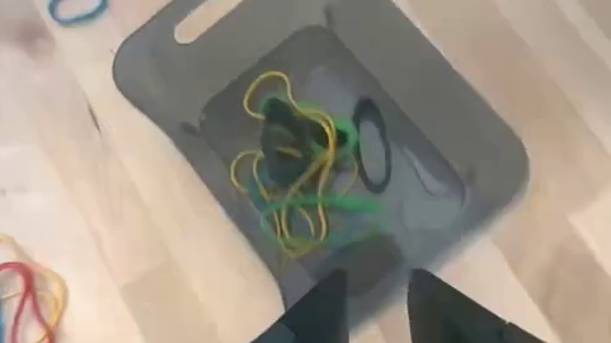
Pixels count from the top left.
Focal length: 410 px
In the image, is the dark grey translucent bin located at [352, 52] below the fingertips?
No.
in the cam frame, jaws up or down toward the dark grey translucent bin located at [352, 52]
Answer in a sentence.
Head up to aim at the dark grey translucent bin.
